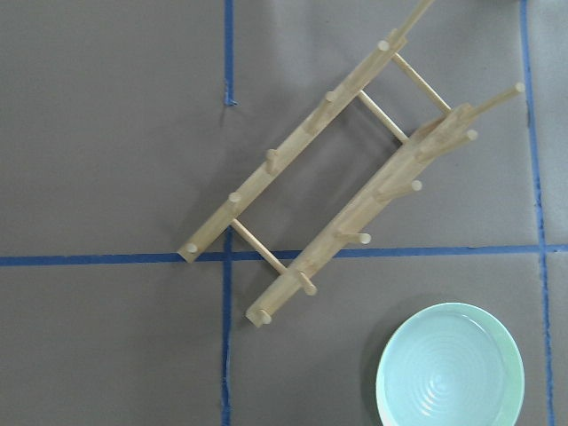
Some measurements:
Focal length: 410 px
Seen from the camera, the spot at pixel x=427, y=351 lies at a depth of 48.4 centimetres.
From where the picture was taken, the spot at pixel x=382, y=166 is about 49.9 centimetres away.
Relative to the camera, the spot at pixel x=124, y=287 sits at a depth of 43.4 centimetres.
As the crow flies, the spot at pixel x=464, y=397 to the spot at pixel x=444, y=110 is 34.9 centimetres.
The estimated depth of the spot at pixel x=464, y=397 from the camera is 48.7 centimetres.
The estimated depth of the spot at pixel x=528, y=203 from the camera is 53.2 centimetres.
